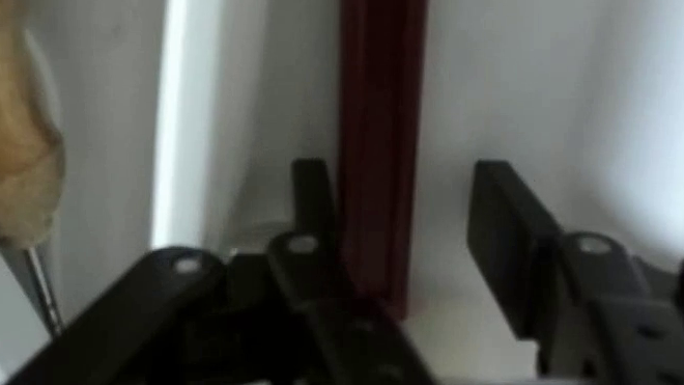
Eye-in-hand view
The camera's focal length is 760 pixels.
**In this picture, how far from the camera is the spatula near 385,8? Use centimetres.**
approx. 15.3 centimeters

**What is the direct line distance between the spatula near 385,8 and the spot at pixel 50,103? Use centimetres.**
approx. 7.5 centimeters

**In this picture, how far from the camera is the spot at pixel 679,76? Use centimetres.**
approx. 15.1 centimeters

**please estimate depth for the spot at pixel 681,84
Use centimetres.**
approx. 15.0 centimeters

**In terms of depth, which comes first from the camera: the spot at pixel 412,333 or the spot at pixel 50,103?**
the spot at pixel 50,103

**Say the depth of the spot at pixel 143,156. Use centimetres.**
approx. 16.7 centimeters

